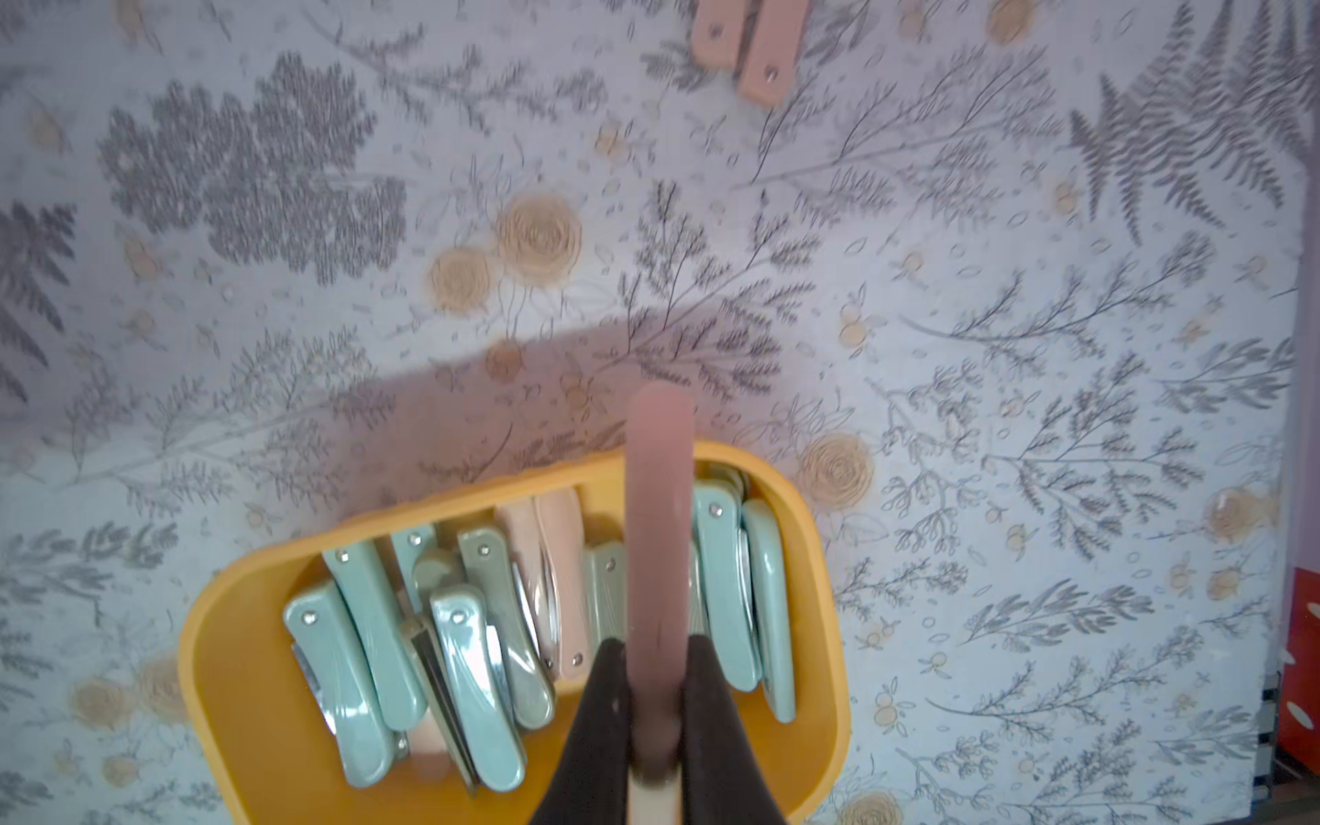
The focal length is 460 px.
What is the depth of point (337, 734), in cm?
21.1
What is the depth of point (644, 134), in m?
0.21
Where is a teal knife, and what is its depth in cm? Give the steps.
Pixel: (327, 651)
Edges: (301, 591), (383, 776)
Apparent size = √((383 - 301)² + (776 - 591)²) = 202 px
Actual size ≈ 9.4 cm
Depth = focal length · actual size / apparent size = 460 · 9.4 / 202 = 21.4 cm
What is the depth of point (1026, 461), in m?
0.24
